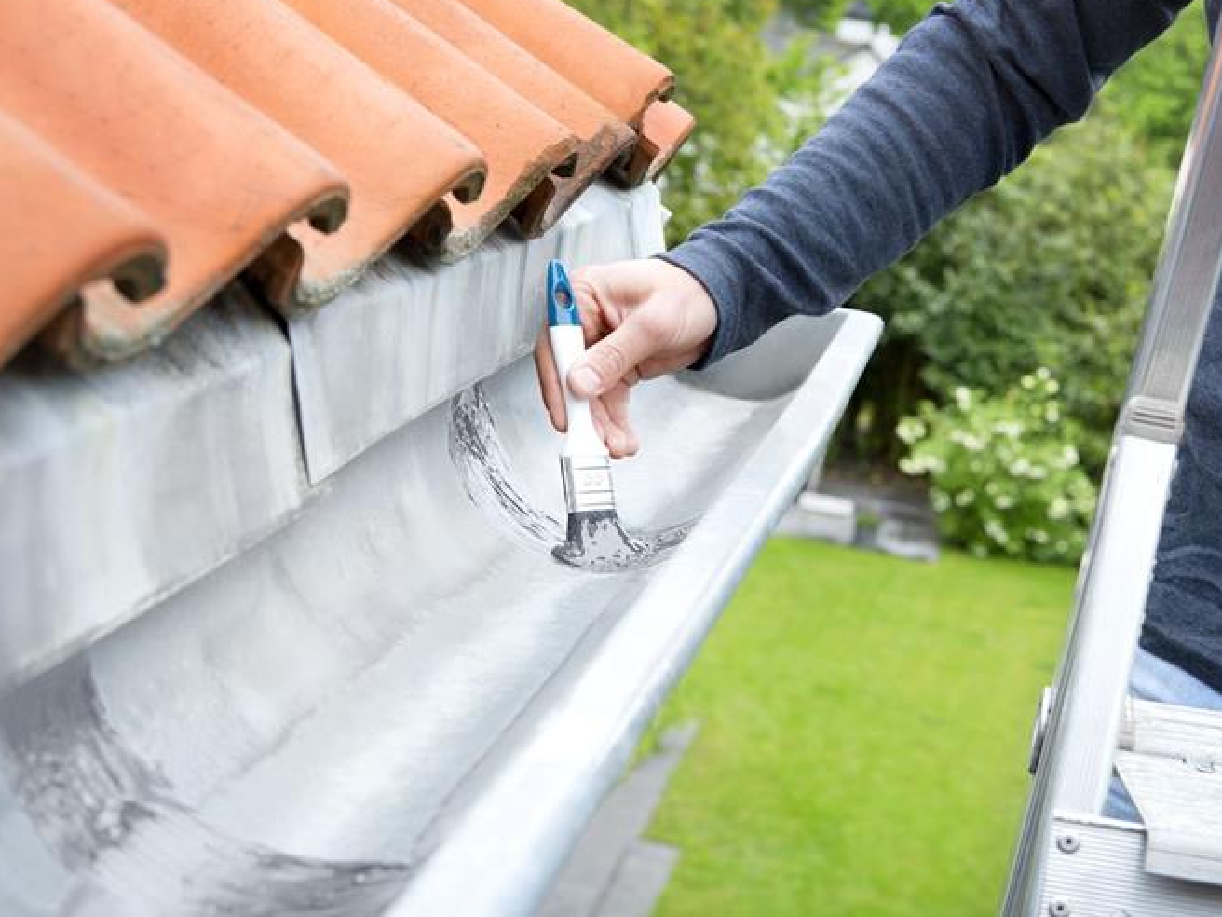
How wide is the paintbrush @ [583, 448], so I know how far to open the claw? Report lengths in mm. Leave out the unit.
29
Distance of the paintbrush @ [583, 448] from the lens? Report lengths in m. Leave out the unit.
1.621
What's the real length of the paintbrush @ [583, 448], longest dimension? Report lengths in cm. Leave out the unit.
19.5
